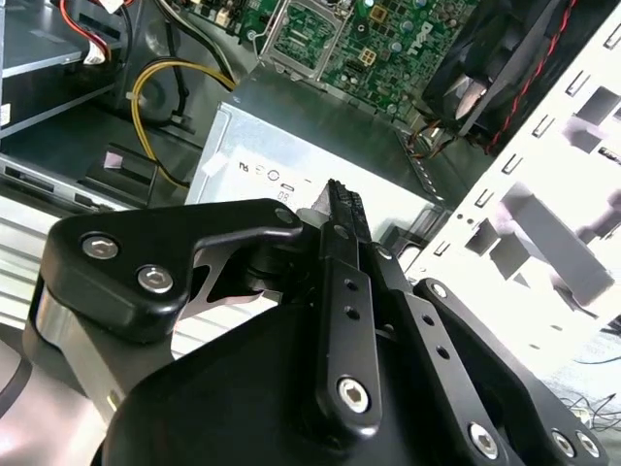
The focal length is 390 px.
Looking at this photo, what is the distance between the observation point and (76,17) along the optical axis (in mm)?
310

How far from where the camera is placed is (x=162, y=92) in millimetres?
345

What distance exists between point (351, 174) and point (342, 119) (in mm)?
84

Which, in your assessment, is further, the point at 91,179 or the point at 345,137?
the point at 345,137

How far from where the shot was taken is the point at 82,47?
266mm

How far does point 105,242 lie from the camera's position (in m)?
0.08

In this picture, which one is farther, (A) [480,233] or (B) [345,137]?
(A) [480,233]

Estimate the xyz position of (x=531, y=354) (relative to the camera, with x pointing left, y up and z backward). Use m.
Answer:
(-0.302, -0.170, -0.518)

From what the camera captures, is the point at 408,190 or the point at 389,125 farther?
the point at 389,125

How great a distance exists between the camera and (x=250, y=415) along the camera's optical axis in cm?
6.2

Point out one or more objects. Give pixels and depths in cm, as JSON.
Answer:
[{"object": "fan", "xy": [485, 68], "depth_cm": 21.2}]

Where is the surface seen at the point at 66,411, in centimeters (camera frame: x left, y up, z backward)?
(25.0, -18.7, -39.2)

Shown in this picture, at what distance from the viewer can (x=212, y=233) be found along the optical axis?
0.10m

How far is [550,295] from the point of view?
1.509 ft

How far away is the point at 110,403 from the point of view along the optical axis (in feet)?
0.23

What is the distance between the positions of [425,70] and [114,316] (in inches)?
12.48

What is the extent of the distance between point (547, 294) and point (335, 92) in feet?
1.16

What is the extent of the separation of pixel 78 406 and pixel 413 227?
0.39 meters
